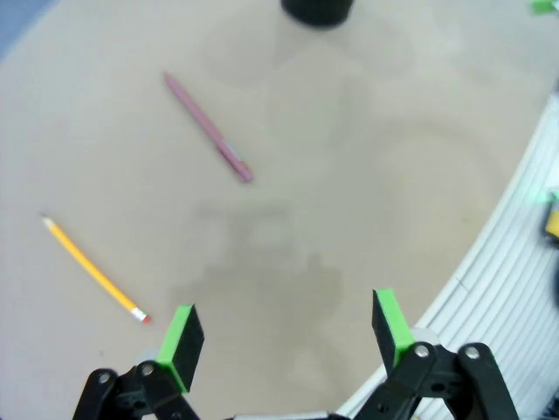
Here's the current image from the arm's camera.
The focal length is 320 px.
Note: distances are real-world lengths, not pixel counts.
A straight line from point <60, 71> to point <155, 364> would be 35.2 cm long.
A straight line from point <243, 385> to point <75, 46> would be 41.7 cm long.
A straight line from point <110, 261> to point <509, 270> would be 61.5 cm long.
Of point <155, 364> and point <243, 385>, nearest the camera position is point <155, 364>.
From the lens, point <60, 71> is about 27.5 cm away.
